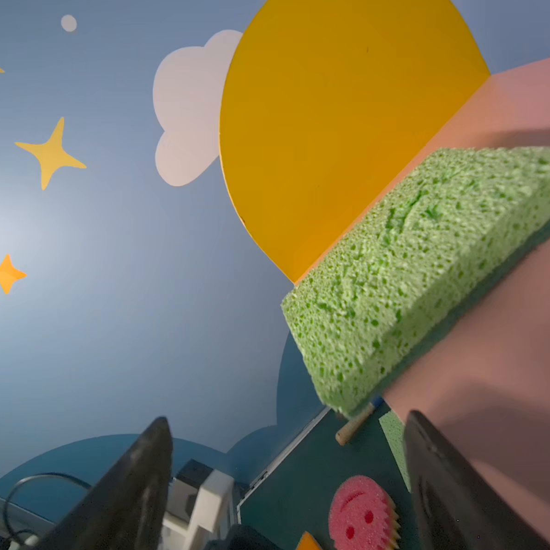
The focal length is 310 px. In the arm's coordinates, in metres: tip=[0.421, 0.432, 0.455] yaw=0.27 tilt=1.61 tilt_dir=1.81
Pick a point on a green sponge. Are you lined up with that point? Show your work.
Green sponge: pixel (455, 222)
Where the gripper would land if lowered vertically: (336, 481)
Offset right in the image: about 0.080 m
Offset up in the image: about 0.042 m
Image right, in the arm's axes = (cos(yaw), sin(yaw)) = (cos(0.27), sin(0.27)) = (0.964, 0.267)
Image up, in the arm's axes = (-sin(yaw), cos(yaw)) = (-0.267, 0.964)
Move = offset right * image right + offset up * image up = 0.080 * (0.964, 0.267) + 0.042 * (-0.267, 0.964) = (0.066, 0.062) m
Target = tip + move = (0.421, 0.432) + (0.066, 0.062) = (0.487, 0.494) m
Length of the move = sqrt(0.066^2 + 0.062^2) = 0.091 m
Lined up (within 0.02 m)? 0.091 >= 0.02, so no
